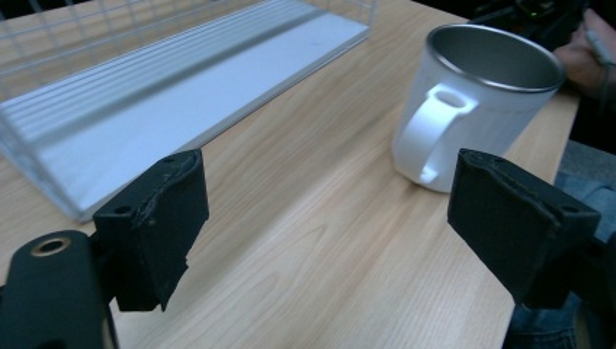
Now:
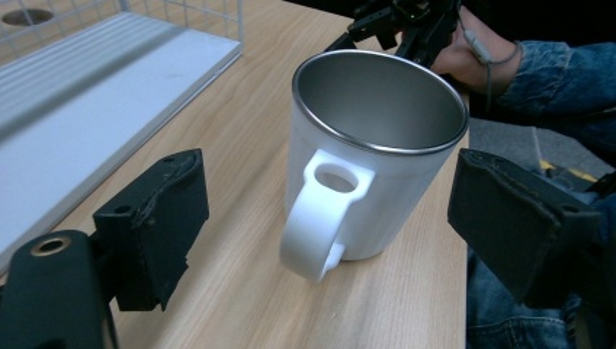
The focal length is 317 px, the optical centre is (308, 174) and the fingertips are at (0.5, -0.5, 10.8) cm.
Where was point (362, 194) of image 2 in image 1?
[467, 111]
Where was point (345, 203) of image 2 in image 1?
[453, 114]
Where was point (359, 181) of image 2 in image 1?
[467, 103]
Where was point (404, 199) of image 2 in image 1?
[498, 134]
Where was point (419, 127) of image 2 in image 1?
[521, 74]
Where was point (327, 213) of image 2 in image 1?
[436, 120]
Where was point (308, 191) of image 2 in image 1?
[427, 104]
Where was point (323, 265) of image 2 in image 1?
[420, 171]
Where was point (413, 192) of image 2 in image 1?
[506, 129]
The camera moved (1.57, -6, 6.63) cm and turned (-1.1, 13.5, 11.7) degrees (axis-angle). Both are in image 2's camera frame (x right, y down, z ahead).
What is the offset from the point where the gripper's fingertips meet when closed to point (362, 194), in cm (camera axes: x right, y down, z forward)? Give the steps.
Match in image 1: (467, 111)
Lens distortion: small
Without the rotation = (467, 111) rotated by (1.1, -13.5, -11.7) degrees = (368, 88)
Parallax in y = 88 - 194 = -106 px
Pixels from centre = 88 - 174 = -86 px
Depth = (focal length · move down - pixels from centre · move ahead) / parallax = (317 · (-6) - (-86) · 6.63) / (-106) = (-1902 - (-570.18)) / (-106) = -1331.82 / (-106) = 12.6 cm
Right of the camera = (x - centre x) · depth / focal length = (362 - 308) · 12.6 / 317 = 2.1 cm
Down from the camera = (y - centre y) · depth / focal length = (194 - 174) · 12.6 / 317 = 0.8 cm
Offset = (right, down, depth) - fingertips = (2.1, 0.8, 12.6) - (0.5, -0.5, 10.8) = (1.6, 1.3, 1.8) cm
Is that point where the fingertips would close? maybe
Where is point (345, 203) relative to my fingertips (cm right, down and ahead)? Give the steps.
Match in image 1: (453, 114)
Lens distortion: small
Without the rotation = (453, 114) rotated by (1.1, -13.5, -11.7) degrees = (357, 93)
Parallax in y = 93 - 203 = -110 px
Pixels from centre = 93 - 174 = -81 px
Depth = (focal length · move down - pixels from centre · move ahead) / parallax = (317 · (-6) - (-81) · 6.63) / (-110) = (-1902 - (-537.03)) / (-110) = -1364.97 / (-110) = 12.4 cm
Right of the camera = (x - centre x) · depth / focal length = (345 - 308) · 12.4 / 317 = 1.4 cm
Down from the camera = (y - centre y) · depth / focal length = (203 - 174) · 12.4 / 317 = 1.1 cm
Offset = (right, down, depth) - fingertips = (1.4, 1.1, 12.4) - (0.5, -0.5, 10.8) = (0.9, 1.6, 1.6) cm
Is that point where the fingertips would close? no
